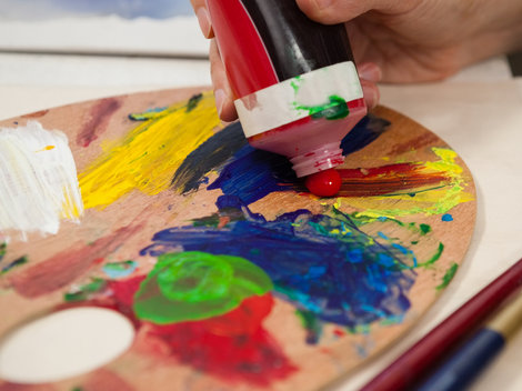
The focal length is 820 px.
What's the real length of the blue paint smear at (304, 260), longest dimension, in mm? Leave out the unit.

86

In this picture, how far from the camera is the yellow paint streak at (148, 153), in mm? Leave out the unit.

336

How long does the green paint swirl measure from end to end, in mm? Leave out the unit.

44

